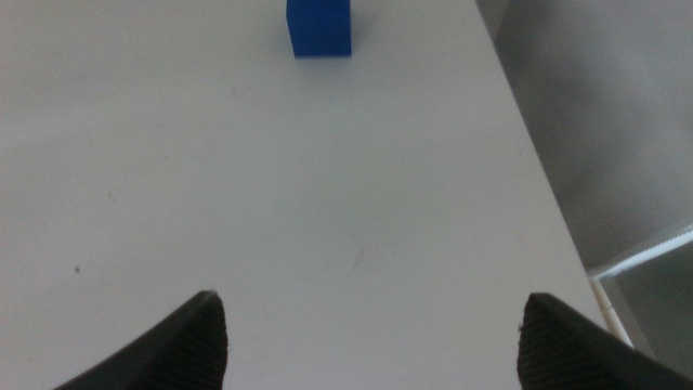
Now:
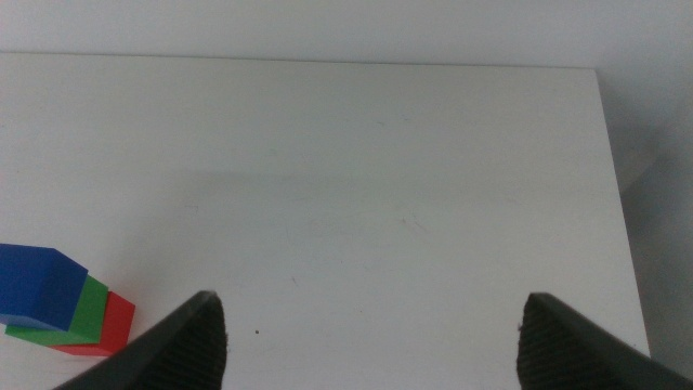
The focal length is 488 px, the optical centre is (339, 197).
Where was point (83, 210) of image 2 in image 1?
out of view
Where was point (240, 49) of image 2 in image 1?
out of view
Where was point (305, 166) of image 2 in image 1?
[99, 58]
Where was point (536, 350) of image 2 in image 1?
on the gripper
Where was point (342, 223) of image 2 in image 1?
[157, 111]
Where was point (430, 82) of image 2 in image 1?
out of view
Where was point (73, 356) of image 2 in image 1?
out of view
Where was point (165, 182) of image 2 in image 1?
out of view
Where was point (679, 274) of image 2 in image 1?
[560, 84]
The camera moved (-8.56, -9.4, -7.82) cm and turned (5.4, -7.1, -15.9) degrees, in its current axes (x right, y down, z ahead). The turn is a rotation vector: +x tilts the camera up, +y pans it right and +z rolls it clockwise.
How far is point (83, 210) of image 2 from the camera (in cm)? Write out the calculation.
Same point in image 1: out of view, so can't triangulate
Depth by eye ≈ 54.1 cm
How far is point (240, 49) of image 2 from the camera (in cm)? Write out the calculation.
Same point in image 1: out of view, so can't triangulate
Depth by eye ≈ 62.3 cm
